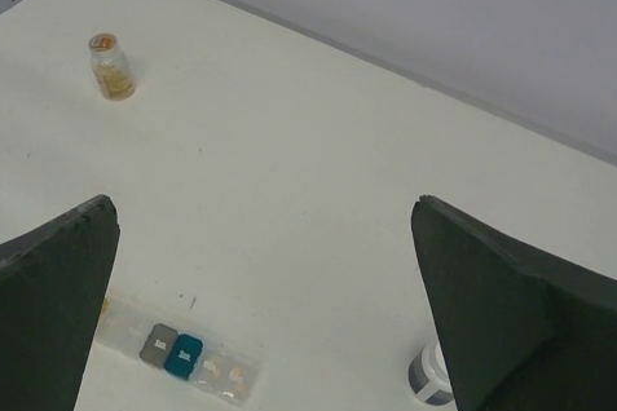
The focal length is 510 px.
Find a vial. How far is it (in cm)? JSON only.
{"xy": [109, 63], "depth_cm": 70.5}
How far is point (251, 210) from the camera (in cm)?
63.8
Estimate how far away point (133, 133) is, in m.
0.715
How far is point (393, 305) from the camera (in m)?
0.561
